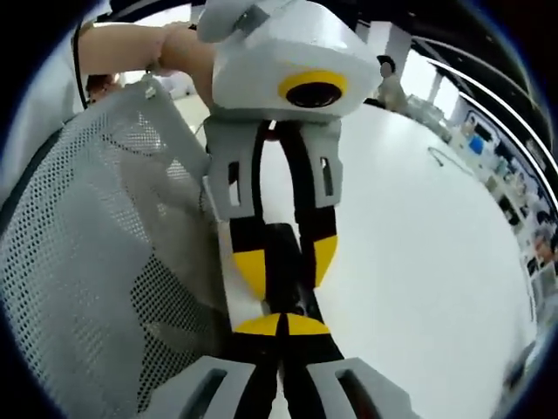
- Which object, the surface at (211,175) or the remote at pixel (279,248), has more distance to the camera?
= remote at pixel (279,248)
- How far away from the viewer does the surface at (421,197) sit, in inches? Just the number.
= 10.4
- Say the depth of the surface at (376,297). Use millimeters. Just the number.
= 154
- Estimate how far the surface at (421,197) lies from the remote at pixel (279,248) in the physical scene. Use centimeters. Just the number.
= 29.0
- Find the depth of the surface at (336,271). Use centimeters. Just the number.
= 16.8
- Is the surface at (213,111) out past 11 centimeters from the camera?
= no
